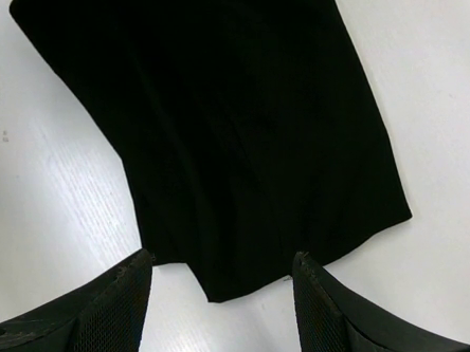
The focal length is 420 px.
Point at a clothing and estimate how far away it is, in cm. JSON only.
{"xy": [228, 125], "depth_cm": 29.6}
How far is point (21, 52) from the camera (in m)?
0.32
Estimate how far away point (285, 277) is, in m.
0.30
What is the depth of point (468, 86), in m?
0.28
